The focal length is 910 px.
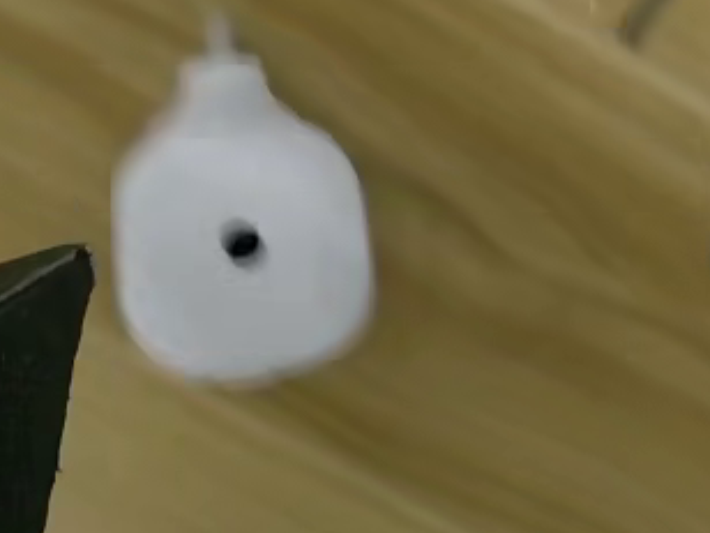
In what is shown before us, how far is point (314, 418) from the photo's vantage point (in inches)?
9.14

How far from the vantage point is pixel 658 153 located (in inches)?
10.63

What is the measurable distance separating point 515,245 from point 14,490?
0.628 feet

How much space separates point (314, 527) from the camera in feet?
0.75

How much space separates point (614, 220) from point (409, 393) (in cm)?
8.0

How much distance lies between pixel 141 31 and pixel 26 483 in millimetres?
181

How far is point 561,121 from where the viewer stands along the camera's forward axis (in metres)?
0.27

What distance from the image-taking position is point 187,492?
22.2 centimetres

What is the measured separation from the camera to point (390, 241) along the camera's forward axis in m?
0.24

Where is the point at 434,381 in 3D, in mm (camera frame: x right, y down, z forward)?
(21, 30, 241)

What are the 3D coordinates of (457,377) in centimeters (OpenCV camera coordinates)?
(2.7, 2.9, 24.2)

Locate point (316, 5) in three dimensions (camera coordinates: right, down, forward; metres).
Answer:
(-0.011, -0.075, 0.253)

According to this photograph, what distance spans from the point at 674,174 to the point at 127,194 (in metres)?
0.17

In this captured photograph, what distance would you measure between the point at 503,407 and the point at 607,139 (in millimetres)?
86

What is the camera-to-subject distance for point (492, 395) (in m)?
0.24

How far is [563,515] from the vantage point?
0.794 feet

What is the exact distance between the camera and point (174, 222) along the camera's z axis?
18.3cm
